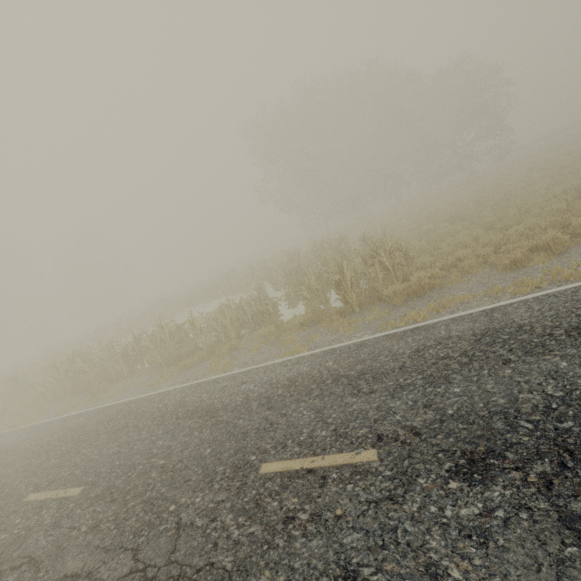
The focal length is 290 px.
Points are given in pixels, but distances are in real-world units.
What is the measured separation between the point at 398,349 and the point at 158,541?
16.5 ft

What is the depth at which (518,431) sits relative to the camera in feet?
10.9

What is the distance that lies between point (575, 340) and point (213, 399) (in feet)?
23.1

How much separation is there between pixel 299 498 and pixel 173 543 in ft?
5.79

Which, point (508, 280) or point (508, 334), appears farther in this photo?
point (508, 280)

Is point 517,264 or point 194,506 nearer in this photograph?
point 194,506

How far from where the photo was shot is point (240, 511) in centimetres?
383

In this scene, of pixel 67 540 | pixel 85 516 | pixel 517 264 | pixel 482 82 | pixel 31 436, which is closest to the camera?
pixel 67 540

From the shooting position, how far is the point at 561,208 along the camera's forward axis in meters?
10.4

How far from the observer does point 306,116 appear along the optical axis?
33625 millimetres

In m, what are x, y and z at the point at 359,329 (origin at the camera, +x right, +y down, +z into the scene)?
(1.93, 1.11, 8.20)

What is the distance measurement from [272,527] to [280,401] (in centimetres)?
251

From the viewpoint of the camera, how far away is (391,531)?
2.91 meters

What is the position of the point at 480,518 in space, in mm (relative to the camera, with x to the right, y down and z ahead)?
(1779, 2135, 2717)

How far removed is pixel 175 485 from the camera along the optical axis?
188 inches

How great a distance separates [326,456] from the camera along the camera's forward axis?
4.11 m

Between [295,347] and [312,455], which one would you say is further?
[295,347]

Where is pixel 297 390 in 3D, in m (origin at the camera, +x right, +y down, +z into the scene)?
(0.14, 2.09, 6.05)

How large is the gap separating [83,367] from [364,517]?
14.3 metres

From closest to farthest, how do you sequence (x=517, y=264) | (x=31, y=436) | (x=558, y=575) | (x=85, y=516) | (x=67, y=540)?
(x=558, y=575) < (x=67, y=540) < (x=85, y=516) < (x=517, y=264) < (x=31, y=436)

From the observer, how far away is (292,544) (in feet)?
10.4

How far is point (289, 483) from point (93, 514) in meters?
3.68

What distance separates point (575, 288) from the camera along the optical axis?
570cm
